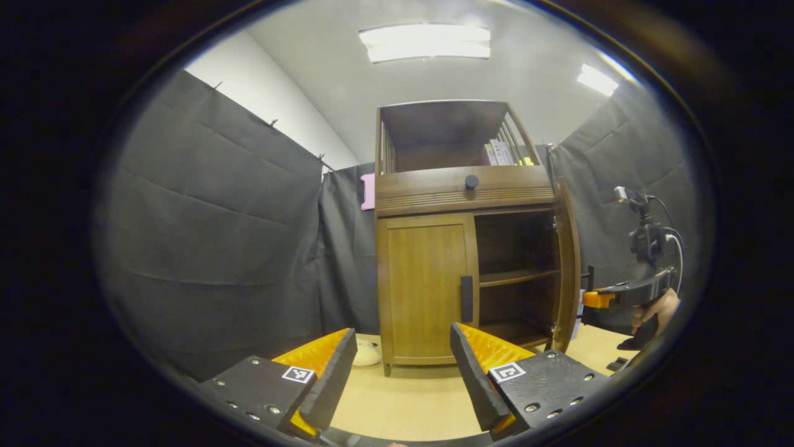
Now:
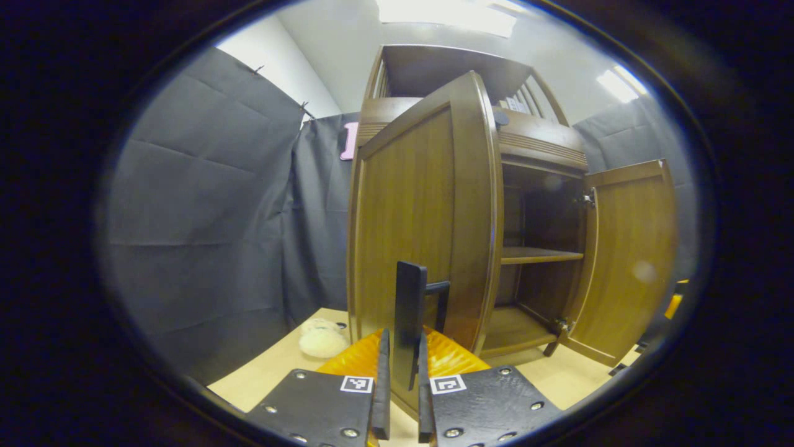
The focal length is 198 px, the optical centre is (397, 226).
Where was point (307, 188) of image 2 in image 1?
[332, 236]
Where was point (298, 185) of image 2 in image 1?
[328, 234]
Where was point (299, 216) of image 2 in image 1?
[327, 263]
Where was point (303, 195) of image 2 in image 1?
[329, 244]
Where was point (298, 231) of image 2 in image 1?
[327, 277]
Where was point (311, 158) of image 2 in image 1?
[333, 208]
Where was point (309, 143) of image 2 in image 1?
[332, 195]
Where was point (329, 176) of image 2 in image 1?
[353, 225]
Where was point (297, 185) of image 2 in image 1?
[327, 234]
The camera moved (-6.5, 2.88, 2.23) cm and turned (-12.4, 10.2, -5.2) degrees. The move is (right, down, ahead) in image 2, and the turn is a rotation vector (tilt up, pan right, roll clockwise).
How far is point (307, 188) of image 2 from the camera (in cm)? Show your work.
Match in image 1: (332, 236)
Lens distortion: too large to triangulate
Depth by eye ~ 92.5 cm
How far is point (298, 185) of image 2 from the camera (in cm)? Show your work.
Match in image 1: (328, 234)
Lens distortion: too large to triangulate
Depth by eye ~ 91.8 cm
